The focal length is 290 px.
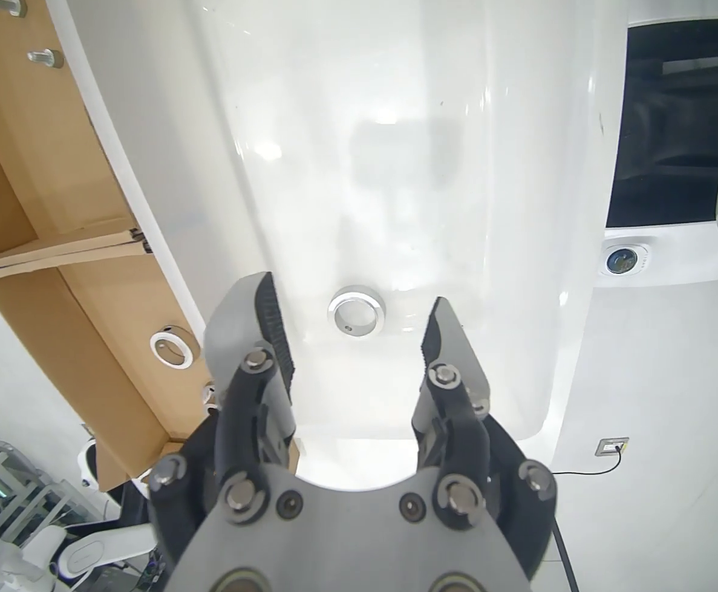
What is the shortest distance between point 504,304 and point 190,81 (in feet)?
0.932

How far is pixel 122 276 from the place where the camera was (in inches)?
10.78

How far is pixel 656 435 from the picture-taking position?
50.19 inches

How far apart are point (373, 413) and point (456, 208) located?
8.88 inches

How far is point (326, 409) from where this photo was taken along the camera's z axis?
322mm

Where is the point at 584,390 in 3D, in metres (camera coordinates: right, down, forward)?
(0.949, 0.398, 1.189)

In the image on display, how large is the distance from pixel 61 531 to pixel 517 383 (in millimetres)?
1812

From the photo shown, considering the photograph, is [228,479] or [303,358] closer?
[228,479]

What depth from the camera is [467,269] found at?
9.01 inches

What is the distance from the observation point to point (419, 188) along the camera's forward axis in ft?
0.671

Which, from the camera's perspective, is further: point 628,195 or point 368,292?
point 628,195

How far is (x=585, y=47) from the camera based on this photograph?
15.5 cm

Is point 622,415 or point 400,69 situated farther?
point 622,415

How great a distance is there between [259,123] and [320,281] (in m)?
0.123

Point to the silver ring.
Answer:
[357,311]

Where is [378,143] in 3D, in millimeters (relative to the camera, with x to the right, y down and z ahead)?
(13, -102, 194)

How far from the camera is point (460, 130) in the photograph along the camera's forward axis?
0.186 m

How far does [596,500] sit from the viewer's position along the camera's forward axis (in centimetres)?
157.8
